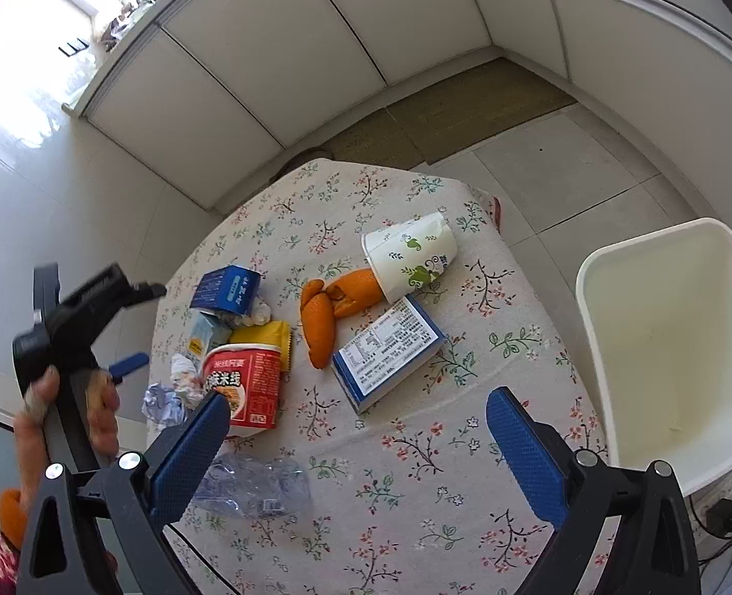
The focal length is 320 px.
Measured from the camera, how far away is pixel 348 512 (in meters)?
0.236

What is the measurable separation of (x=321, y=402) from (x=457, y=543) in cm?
18.5

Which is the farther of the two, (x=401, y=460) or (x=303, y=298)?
(x=303, y=298)

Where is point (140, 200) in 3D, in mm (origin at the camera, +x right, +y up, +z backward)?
(-712, 314, -782)

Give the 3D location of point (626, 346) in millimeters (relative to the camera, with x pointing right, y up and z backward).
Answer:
(288, -51, -258)

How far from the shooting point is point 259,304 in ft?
1.232

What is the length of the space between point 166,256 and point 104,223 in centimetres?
23.8

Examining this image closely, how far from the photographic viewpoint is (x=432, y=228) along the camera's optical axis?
11.02 inches

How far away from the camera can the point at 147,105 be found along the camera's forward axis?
66.6 cm

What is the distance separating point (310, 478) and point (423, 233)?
0.844 ft

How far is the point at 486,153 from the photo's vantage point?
0.665m

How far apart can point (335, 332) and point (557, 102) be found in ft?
2.769

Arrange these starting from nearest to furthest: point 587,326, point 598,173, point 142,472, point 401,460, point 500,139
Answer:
point 142,472
point 587,326
point 401,460
point 598,173
point 500,139

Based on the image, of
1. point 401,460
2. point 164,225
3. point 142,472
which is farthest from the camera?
point 164,225

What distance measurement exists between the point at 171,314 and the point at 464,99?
3.106 ft

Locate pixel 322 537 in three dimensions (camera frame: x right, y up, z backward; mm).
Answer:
(-40, -226, -234)

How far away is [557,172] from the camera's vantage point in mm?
555

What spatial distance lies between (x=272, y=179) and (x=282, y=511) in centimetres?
107.7

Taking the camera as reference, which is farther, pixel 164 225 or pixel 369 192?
pixel 164 225

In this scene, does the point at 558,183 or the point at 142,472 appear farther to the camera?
the point at 558,183

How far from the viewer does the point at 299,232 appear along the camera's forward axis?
421 mm

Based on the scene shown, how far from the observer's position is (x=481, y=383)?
0.770ft

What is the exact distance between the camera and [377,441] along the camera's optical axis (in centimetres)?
25.5
